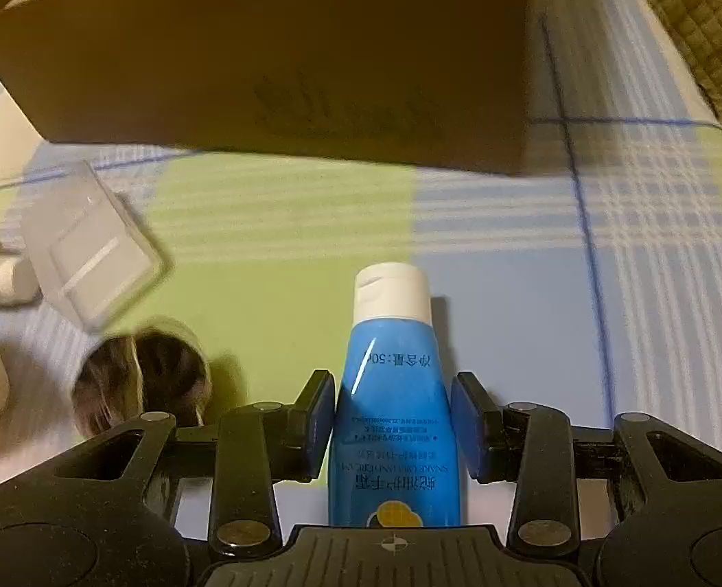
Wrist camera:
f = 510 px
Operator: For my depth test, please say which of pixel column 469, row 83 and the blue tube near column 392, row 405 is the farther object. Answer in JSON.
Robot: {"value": "pixel column 469, row 83"}
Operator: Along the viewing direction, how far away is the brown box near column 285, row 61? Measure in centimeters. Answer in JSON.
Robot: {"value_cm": 19.8}
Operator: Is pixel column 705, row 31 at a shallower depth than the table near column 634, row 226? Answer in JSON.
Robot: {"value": false}
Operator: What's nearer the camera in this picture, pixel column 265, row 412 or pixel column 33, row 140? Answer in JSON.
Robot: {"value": "pixel column 265, row 412"}
